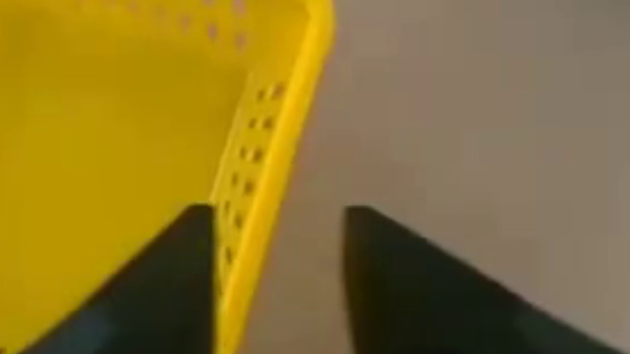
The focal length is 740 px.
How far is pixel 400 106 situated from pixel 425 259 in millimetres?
108

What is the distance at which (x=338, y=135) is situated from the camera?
0.193 meters

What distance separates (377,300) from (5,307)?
135mm

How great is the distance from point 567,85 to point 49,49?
13.4 cm

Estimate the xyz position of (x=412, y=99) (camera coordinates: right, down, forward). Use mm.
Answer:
(24, -20, 193)

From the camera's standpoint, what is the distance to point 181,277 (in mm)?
81

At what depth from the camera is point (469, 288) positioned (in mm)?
81

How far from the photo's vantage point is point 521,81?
0.194 m

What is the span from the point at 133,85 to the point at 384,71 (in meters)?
0.066

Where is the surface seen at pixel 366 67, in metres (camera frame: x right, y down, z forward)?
(0.013, -0.028, 0.193)

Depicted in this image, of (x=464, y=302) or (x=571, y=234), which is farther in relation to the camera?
(x=571, y=234)

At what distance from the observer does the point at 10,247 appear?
19.1cm

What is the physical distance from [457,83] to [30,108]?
11.2cm

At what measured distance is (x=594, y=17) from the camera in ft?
0.637

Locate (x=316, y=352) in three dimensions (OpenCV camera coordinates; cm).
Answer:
(0.0, 4.4, 19.5)

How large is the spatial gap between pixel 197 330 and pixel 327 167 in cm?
11.6

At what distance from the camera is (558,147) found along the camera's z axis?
0.195m

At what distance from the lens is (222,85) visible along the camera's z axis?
0.626 ft

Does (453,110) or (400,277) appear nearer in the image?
(400,277)

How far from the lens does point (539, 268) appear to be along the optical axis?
19.6cm
